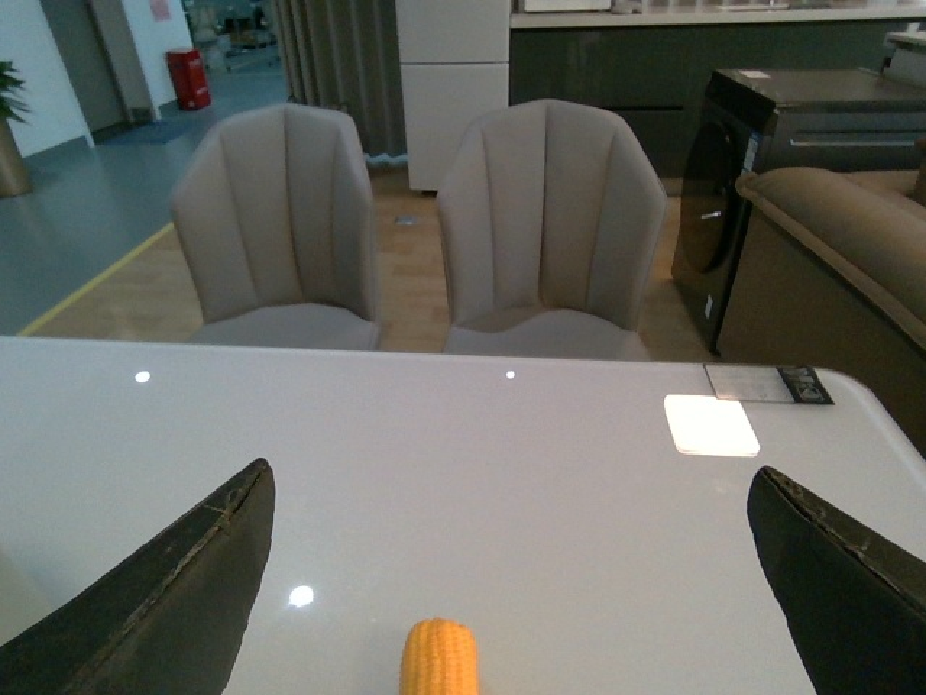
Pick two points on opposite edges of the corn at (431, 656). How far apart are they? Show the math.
Actual span ≈ 4.7 cm
Edge pixels: (402, 656), (476, 656)
Apparent span = 476 - 402 = 74 px
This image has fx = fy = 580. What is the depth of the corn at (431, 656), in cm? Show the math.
Depth = focal length * actual span / apparent span = 580 * 4.7 / 74 = 36.8 cm
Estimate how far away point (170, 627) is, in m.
0.070
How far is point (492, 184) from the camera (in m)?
1.127
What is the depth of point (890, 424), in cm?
64.8
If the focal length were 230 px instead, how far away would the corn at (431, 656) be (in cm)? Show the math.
Depth = focal length * actual span / apparent span = 230 * 4.7 / 74 = 14.6 cm
